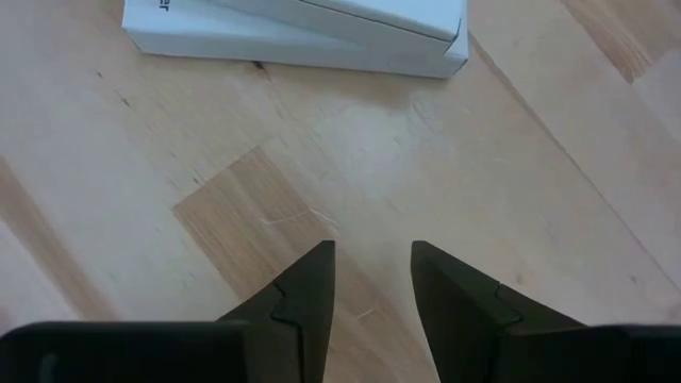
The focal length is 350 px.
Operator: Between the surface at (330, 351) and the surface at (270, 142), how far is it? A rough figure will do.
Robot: 3 in
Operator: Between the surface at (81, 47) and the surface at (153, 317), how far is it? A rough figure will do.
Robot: 4 in
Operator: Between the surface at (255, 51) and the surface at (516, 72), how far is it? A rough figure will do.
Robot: 4 in
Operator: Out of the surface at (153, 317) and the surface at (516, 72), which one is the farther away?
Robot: the surface at (516, 72)
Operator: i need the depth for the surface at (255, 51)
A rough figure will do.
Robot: 5 in
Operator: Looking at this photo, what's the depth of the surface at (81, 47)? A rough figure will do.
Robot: 5 in
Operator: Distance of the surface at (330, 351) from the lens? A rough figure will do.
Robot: 4 in
